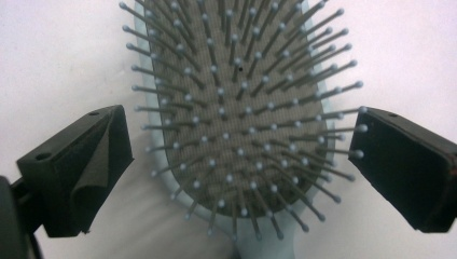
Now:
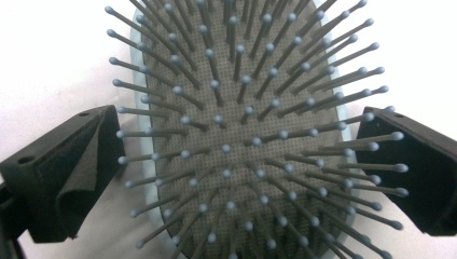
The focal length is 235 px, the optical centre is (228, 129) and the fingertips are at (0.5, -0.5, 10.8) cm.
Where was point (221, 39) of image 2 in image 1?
[217, 27]
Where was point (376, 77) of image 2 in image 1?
[352, 70]
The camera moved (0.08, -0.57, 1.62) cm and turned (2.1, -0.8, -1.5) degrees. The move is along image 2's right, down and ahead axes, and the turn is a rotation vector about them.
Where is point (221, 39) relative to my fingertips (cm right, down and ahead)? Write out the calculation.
In image 1: (217, 27)
Lens distortion: small
Corrected for the turn = (217, 27) rotated by (-2.1, 0.8, 1.5) degrees = (223, 37)
Shift in x = 223 − 221 = 2 px, too small to triangulate
Depth by eye ≈ 9.6 cm
Right of the camera = (x − centre x) × depth ÷ focal length = (221 − 228) × 9.6 ÷ 235 = -0.3 cm
Down from the camera = (y − centre y) × depth ÷ focal length = (39 − 129) × 9.6 ÷ 235 = -3.7 cm
From the fingertips = (right, down, depth) − fingertips = (-0.3, -3.7, 9.6) − (0.5, -0.5, 10.8) = (-0.8, -3.2, -1.2) cm
Between the fingers? no
